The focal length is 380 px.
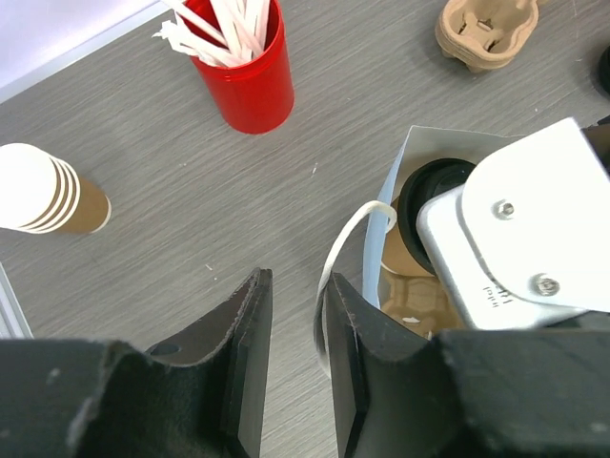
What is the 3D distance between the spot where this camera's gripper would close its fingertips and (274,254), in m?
0.337

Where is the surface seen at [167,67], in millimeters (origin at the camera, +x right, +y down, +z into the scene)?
(-200, -236, 535)

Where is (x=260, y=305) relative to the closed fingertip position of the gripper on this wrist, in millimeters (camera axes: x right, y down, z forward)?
(-9, 3, -43)

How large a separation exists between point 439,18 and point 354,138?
0.588ft

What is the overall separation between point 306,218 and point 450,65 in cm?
29.4

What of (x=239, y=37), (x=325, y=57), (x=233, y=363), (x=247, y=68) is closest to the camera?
(x=233, y=363)

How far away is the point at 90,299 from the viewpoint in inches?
19.13

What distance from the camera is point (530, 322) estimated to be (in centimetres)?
9.5

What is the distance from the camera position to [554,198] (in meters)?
0.092

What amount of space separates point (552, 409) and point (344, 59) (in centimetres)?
55.7

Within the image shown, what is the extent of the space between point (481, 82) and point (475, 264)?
1.647 ft

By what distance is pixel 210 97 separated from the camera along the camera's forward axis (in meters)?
0.524

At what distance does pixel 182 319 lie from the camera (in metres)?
0.476

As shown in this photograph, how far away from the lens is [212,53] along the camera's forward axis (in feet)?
1.154

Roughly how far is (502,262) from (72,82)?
632 mm

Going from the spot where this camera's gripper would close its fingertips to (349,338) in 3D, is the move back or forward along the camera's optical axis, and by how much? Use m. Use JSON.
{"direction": "back", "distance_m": 0.067}

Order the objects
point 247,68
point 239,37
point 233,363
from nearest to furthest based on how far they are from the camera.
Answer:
point 233,363
point 247,68
point 239,37

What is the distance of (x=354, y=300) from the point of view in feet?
0.350

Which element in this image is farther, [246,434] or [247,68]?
[247,68]

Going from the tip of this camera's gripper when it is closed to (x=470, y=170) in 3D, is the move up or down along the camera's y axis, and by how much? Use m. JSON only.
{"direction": "up", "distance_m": 0.061}

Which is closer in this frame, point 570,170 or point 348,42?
point 570,170

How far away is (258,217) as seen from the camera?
1.617 feet

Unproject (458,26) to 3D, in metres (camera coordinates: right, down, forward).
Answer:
(0.201, -0.269, 0.487)

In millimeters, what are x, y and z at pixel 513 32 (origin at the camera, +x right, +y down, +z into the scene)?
(254, -242, 453)

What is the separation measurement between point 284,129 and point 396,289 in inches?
10.16

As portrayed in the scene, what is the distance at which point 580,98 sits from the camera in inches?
19.60
